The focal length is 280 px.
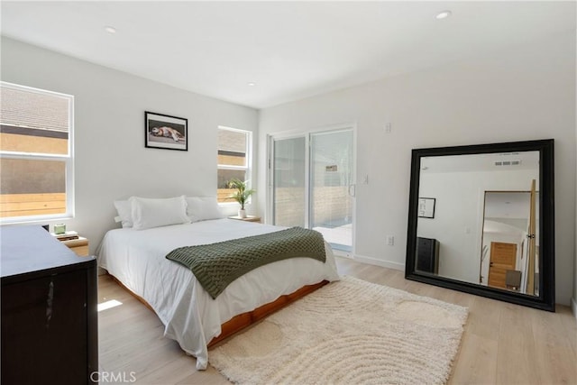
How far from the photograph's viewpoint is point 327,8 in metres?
2.11

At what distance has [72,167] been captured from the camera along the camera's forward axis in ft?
9.93

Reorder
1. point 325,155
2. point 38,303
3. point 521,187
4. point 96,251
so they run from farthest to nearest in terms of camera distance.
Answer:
1. point 325,155
2. point 96,251
3. point 521,187
4. point 38,303

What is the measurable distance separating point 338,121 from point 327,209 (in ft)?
4.45

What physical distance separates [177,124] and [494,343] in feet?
13.6

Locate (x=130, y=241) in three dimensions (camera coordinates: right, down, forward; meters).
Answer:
(-1.52, 0.47, 2.64)

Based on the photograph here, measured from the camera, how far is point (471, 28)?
238 cm

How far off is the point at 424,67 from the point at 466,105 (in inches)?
25.8

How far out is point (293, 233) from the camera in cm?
284

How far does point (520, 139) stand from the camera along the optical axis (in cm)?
269

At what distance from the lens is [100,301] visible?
98.6 inches

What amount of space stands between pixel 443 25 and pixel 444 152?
4.25 feet

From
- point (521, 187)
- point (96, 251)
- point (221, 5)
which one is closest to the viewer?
point (221, 5)

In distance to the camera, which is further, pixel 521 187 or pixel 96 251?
pixel 96 251

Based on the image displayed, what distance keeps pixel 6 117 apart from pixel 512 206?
4993 mm

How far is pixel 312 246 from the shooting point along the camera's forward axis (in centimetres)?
270

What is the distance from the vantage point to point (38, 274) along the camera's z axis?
63 centimetres

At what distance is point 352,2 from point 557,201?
100 inches

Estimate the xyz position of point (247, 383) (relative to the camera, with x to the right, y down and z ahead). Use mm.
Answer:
(-226, 1052, 1515)

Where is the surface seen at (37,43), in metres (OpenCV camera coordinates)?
(-2.46, -1.46, 2.69)

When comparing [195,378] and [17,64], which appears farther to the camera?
[17,64]

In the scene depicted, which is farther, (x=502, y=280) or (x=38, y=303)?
(x=502, y=280)

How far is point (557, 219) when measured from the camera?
8.29 ft
